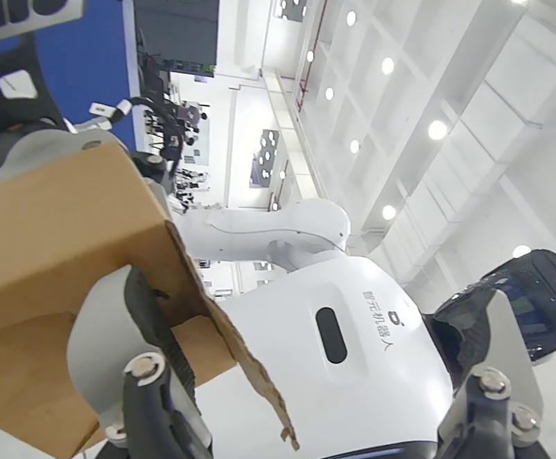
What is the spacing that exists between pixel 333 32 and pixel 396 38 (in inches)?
78.52

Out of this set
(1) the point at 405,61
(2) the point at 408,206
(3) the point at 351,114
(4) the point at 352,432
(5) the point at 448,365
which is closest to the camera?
(4) the point at 352,432

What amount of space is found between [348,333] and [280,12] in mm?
7923

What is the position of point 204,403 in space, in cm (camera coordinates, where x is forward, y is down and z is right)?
(33.7, 18.3, -8.0)

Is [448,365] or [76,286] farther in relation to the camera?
[448,365]

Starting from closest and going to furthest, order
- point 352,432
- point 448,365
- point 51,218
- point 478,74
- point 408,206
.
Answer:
point 51,218, point 352,432, point 448,365, point 478,74, point 408,206

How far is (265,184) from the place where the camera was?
792.1cm

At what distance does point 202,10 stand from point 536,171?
5020 millimetres

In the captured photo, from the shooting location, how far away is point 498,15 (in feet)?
12.869

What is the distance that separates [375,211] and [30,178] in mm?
6088

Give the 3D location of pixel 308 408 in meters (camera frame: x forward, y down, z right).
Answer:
(0.315, 0.181, 0.030)

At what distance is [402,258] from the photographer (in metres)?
5.635

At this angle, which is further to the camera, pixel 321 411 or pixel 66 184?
pixel 321 411

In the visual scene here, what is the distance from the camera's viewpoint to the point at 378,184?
569.6cm

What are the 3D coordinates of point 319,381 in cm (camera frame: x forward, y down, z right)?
(32.6, 15.8, 4.2)

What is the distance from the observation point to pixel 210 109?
24.228 ft

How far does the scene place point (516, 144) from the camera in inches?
150.73

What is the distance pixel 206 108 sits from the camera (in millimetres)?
7351

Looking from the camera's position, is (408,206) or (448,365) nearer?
(448,365)

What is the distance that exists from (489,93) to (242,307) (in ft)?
16.166

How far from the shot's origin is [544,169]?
3571mm

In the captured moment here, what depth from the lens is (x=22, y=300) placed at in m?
0.096

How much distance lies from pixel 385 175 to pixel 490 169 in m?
1.722
